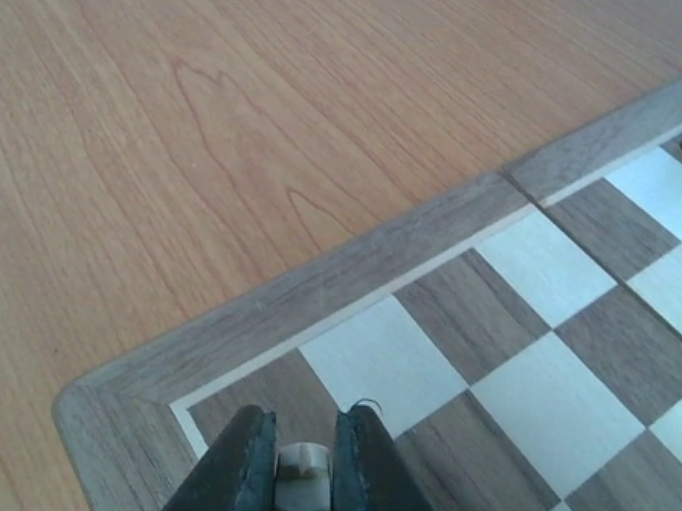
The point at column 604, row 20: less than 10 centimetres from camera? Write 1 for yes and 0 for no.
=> 0
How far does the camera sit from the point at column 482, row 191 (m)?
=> 0.185 metres.
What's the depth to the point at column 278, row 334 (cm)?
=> 14.9 centimetres.
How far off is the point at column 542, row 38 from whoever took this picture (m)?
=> 0.284 metres.
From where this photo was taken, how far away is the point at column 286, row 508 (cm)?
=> 8.4 centimetres.
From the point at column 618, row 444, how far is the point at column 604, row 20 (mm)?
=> 234 millimetres.
